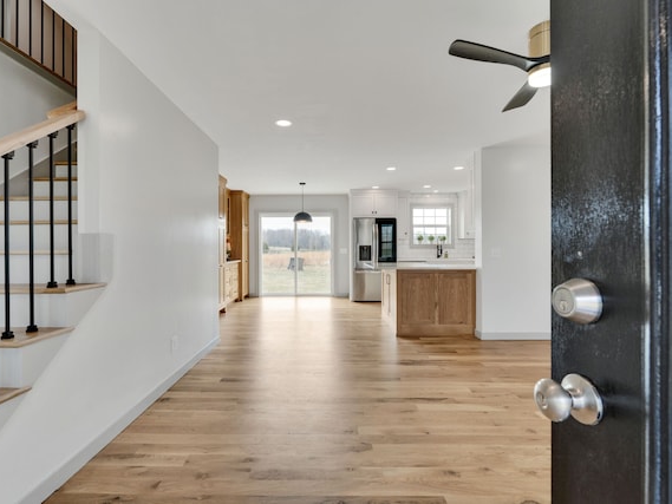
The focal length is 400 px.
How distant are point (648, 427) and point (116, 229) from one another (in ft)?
8.50

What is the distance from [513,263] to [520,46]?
3080 mm

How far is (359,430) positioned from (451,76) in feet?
8.24

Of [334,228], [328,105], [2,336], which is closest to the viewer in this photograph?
[2,336]

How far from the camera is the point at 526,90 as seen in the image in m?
2.40

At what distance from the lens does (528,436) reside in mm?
2473

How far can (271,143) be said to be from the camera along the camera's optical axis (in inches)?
181

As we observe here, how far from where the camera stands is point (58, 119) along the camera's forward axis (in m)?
1.97

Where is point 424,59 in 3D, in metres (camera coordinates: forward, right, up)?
(2.62, 0.58, 1.26)

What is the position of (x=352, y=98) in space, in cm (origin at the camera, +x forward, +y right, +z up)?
(324, 13, 126)

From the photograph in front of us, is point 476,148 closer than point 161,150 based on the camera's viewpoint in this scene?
No

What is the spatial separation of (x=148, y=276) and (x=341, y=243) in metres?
6.54

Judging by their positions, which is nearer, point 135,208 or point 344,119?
point 135,208

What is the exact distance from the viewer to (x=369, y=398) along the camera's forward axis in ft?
9.85

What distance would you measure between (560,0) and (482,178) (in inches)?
182

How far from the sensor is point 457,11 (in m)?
2.11

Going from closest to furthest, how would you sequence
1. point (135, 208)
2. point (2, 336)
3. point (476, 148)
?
point (2, 336) < point (135, 208) < point (476, 148)

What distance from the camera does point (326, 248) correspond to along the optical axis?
9.20 meters

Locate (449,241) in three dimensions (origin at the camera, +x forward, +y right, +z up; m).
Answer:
(8.88, 2.51, 0.24)

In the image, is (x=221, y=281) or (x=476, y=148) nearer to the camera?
(x=476, y=148)

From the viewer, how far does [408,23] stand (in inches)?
86.5

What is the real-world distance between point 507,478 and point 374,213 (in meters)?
6.54

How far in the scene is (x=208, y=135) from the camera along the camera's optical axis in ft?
13.7
